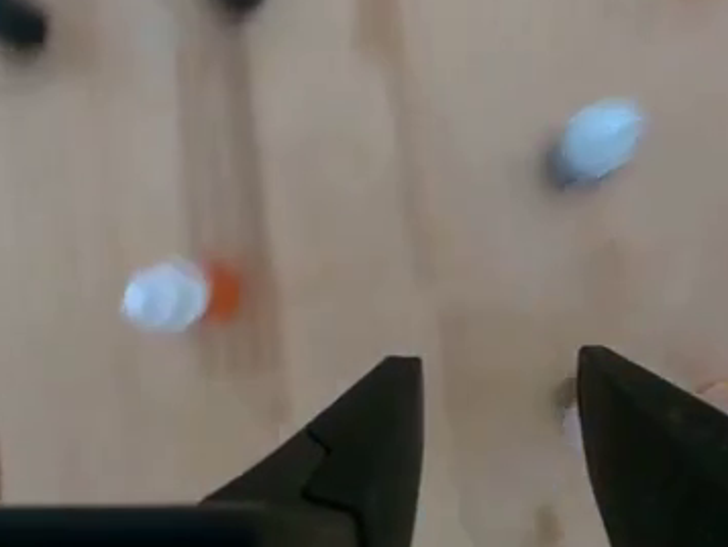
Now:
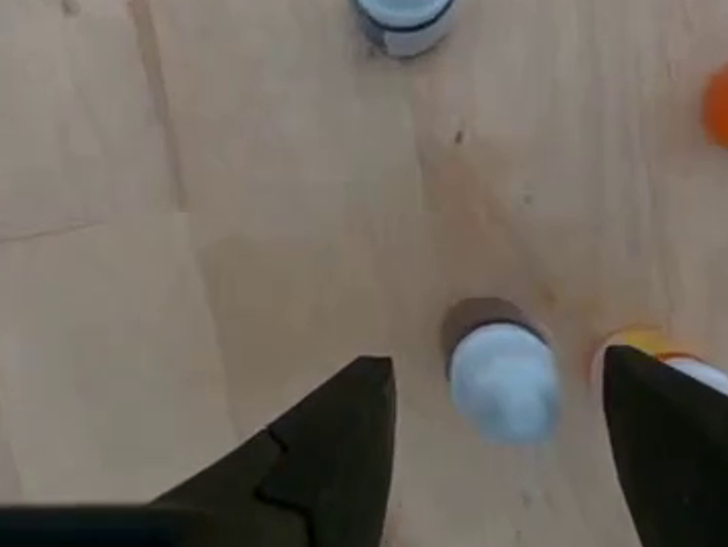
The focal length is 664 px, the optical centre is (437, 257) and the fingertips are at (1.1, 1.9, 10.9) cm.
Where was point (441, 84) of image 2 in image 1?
[600, 210]
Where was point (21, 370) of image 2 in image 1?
[309, 384]
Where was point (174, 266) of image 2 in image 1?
[420, 321]
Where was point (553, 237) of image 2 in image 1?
[674, 312]
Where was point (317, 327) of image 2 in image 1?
[516, 369]
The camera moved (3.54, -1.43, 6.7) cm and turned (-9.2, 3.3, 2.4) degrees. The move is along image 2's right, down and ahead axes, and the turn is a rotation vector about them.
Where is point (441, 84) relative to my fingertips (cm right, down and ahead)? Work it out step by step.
Match in image 1: (600, 210)
Lens distortion: small
Without the rotation = (600, 210) rotated by (9.2, -3.3, -2.4) degrees = (559, 96)
Disparity in x = 559 - 441 = 118 px
Pixels from centre = 559 - 437 = 122 px
Depth = (focal length * move right - pixels from centre * move ahead) / disparity = (664 * 3.54 - 122 * 6.7) / 118 = (2350.56 - 817.4) / 118 = 1533.16 / 118 = 13.0 cm
Right of the camera = (x - centre x) * depth / focal length = (441 - 437) * 13.0 / 664 = 0.1 cm
Down from the camera = (y - centre y) * depth / focal length = (84 - 257) * 13.0 / 664 = -3.4 cm
From the fingertips = (right, down, depth) - fingertips = (0.1, -3.4, 13.0) - (1.1, 1.9, 10.9) = (-1.0, -5.3, 2.1) cm
Between the fingers? no
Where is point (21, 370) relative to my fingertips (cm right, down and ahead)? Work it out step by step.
Match in image 1: (309, 384)
Lens distortion: small
Without the rotation = (309, 384) rotated by (9.2, -3.3, -2.4) degrees = (275, 283)
Disparity in x = 275 - 21 = 254 px
Pixels from centre = 275 - 437 = -162 px
Depth = (focal length * move right - pixels from centre * move ahead) / disparity = (664 * 3.54 - (-162) * 6.7) / 254 = (2350.56 - (-1085.4)) / 254 = 3435.96 / 254 = 13.5 cm
Right of the camera = (x - centre x) * depth / focal length = (21 - 437) * 13.5 / 664 = -8.5 cm
Down from the camera = (y - centre y) * depth / focal length = (370 - 257) * 13.5 / 664 = 2.3 cm
From the fingertips = (right, down, depth) - fingertips = (-8.5, 2.3, 13.5) - (1.1, 1.9, 10.9) = (-9.6, 0.4, 2.6) cm
Between the fingers? no
